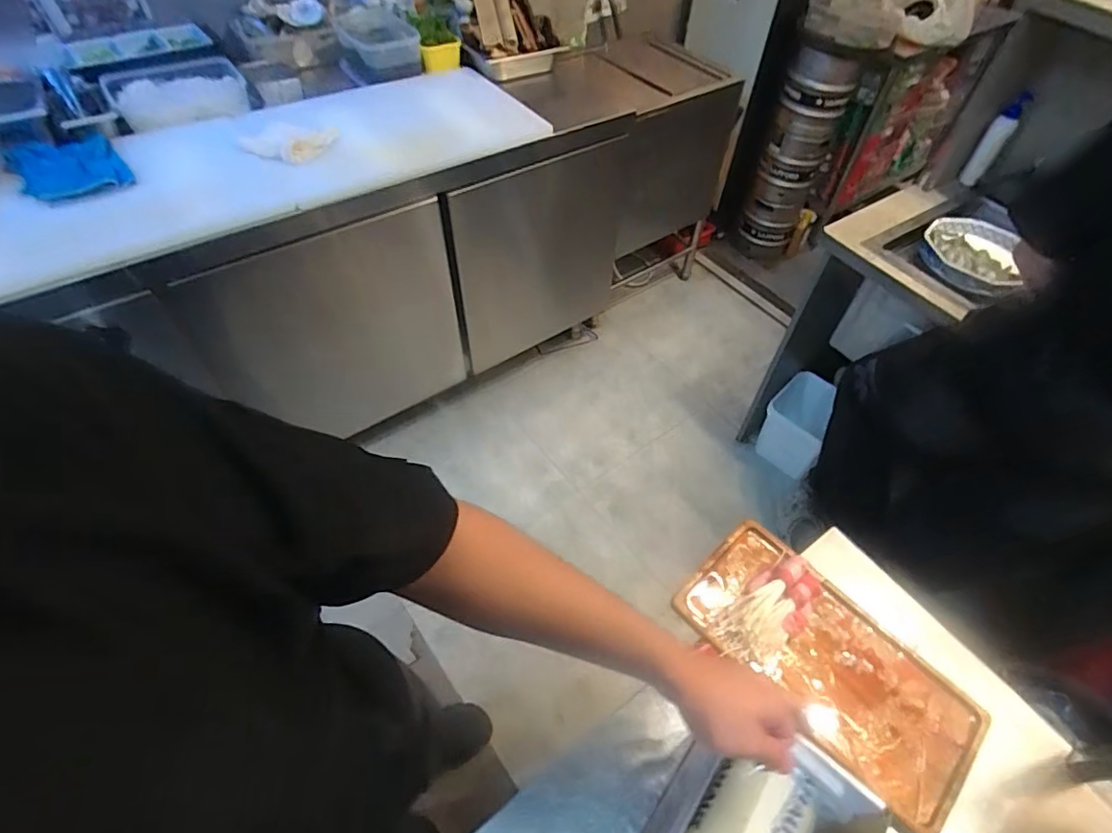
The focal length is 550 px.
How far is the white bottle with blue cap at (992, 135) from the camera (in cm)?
138.5
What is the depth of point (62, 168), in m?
1.031
